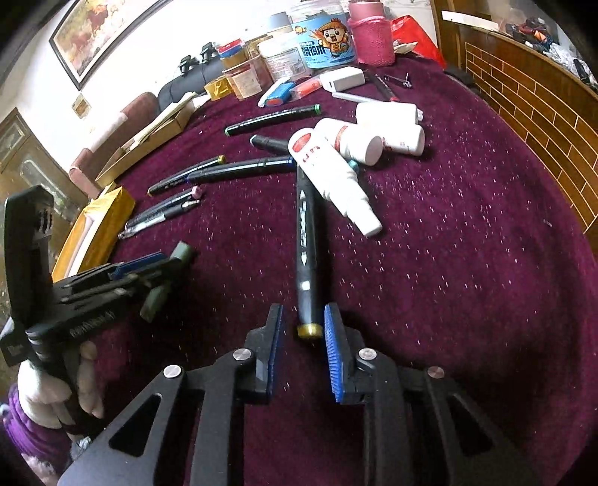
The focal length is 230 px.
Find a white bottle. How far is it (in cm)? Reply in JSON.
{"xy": [322, 164], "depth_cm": 16.0}
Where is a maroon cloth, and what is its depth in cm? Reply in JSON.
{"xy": [476, 280], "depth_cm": 11.0}
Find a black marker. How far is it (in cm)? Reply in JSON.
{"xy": [293, 113], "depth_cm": 25.9}
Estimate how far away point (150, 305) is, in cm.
16.6
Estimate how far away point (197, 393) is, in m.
0.063
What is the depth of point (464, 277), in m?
0.115
